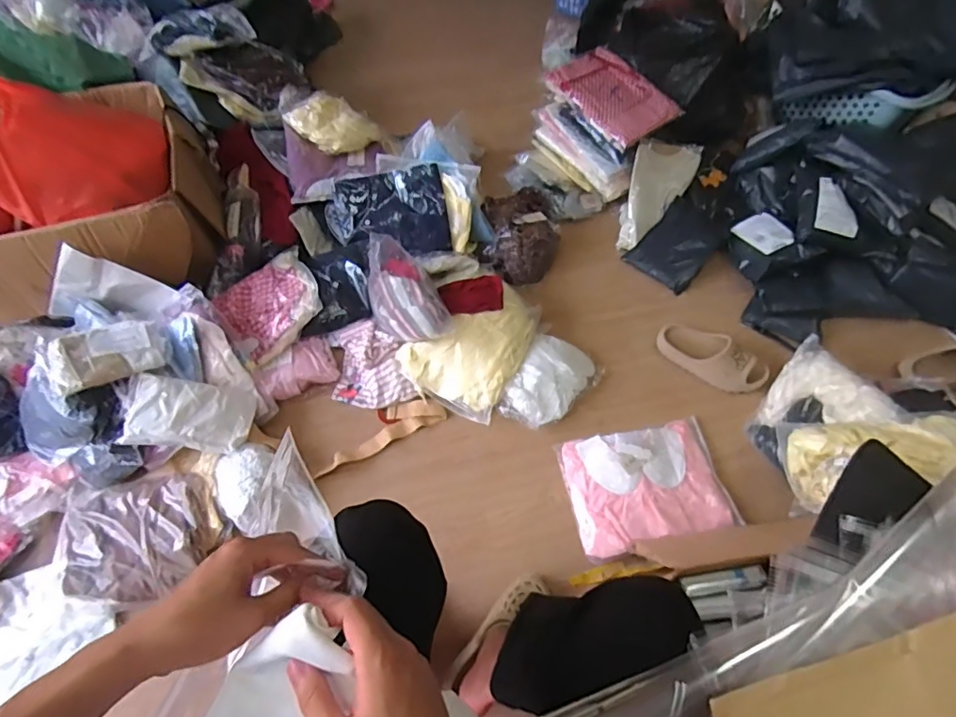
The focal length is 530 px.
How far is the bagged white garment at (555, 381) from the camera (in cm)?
118.0
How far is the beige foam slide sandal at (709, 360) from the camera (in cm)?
120.6
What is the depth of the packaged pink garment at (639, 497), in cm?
107.5
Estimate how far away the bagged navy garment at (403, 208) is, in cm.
128.7
